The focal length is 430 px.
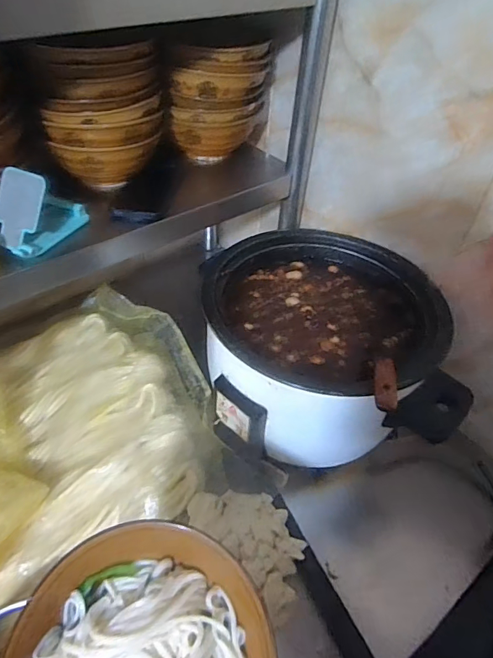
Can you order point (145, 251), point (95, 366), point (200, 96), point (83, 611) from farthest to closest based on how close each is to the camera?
point (145, 251)
point (95, 366)
point (200, 96)
point (83, 611)

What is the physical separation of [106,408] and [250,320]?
0.920 feet

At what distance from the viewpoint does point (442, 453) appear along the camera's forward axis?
0.697 meters

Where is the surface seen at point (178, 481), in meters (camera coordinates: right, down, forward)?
(-0.096, 0.205, 0.606)

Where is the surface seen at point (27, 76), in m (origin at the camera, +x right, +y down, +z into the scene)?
(-0.269, -0.310, 0.488)

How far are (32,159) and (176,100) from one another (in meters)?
0.226

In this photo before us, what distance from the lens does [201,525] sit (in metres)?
0.544

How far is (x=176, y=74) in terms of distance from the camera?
1.941 ft

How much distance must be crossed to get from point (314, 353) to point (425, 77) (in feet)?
1.211

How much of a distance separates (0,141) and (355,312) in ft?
1.669

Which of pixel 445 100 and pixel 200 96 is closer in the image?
pixel 445 100

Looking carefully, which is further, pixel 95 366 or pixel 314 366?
pixel 95 366

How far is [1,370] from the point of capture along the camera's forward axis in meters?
0.685

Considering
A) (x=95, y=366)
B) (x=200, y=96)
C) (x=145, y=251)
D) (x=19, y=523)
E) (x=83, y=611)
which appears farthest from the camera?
(x=145, y=251)

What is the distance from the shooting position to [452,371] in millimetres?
700

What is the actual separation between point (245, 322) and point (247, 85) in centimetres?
35.0

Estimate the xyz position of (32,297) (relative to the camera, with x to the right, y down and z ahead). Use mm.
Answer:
(-410, -63, 795)

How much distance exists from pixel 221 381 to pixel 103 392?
247mm

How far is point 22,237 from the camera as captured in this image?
0.491m

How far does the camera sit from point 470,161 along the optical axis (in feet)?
1.766

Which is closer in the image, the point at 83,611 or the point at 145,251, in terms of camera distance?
the point at 83,611

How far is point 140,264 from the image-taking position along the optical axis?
917mm

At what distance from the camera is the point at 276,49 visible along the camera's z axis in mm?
666
